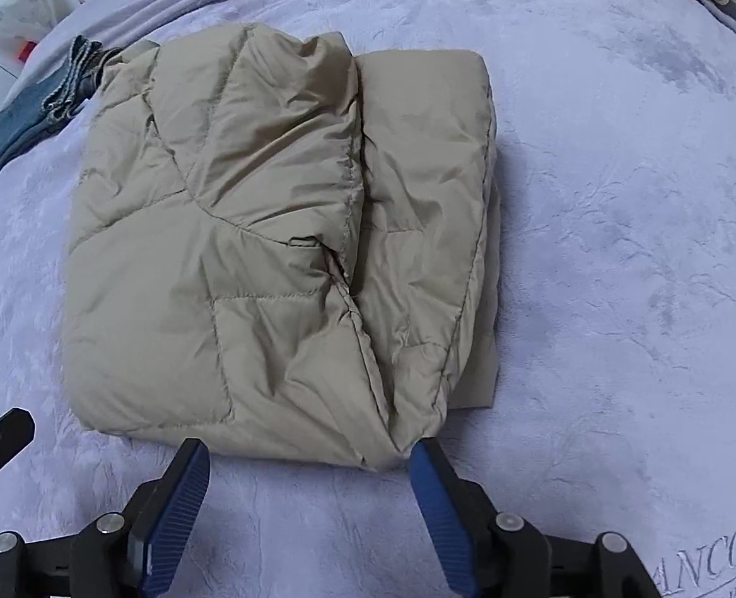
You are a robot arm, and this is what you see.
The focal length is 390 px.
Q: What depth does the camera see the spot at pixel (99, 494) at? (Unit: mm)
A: 246 millimeters
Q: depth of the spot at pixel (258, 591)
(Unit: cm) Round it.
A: 18 centimeters
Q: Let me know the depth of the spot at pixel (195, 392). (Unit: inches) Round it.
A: 7 inches
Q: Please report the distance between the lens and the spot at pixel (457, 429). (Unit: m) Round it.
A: 0.20 meters
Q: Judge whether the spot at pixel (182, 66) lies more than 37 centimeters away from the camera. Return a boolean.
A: false
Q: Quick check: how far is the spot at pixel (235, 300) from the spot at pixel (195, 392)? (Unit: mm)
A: 52 millimeters
